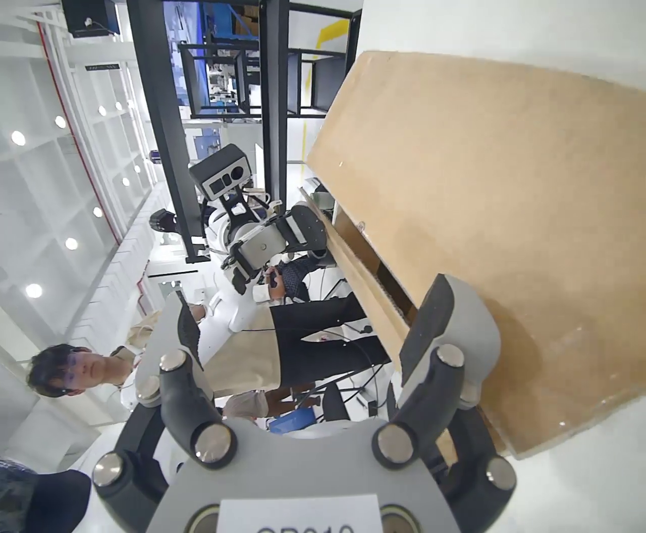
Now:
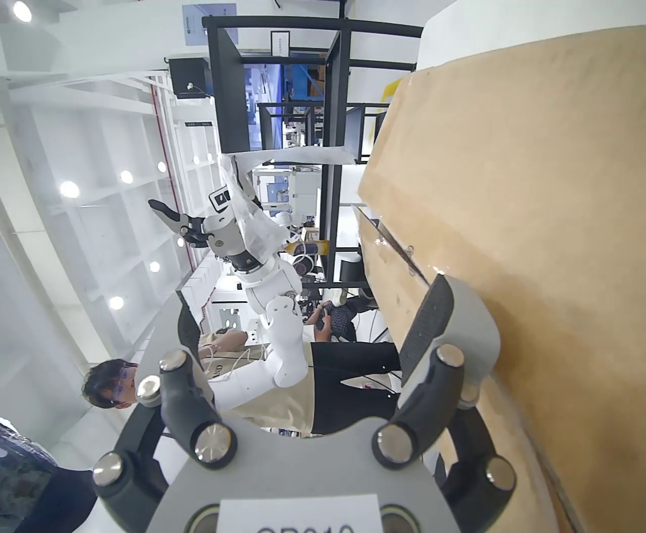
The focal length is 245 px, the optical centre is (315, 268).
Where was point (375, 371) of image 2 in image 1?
[330, 325]
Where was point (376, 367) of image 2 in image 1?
[331, 321]
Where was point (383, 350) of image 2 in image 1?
[336, 305]
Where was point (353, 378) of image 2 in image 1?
[311, 334]
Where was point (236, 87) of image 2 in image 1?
[156, 29]
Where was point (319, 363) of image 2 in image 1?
[280, 325]
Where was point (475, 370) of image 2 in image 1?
on the gripper
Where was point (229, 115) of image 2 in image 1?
[151, 65]
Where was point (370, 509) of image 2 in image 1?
on the gripper
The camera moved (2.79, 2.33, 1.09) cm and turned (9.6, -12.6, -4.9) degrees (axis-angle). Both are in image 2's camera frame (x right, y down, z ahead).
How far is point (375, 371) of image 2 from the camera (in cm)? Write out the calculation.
Same point in image 1: (330, 325)
Lens distortion: small
Corrected for the turn = (330, 325) rotated by (-9.6, 12.6, 4.9) degrees = (381, 377)
Parallax in x = 381 - 375 = 6 px, too small to triangulate
Estimated depth: about 89.9 cm
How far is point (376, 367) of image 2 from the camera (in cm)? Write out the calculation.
Same point in image 1: (331, 321)
Lens distortion: small
Corrected for the turn = (331, 321) rotated by (-9.6, 12.6, 4.9) degrees = (382, 373)
Parallax in x = 382 - 376 = 6 px, too small to triangulate
Estimated depth: about 90.0 cm
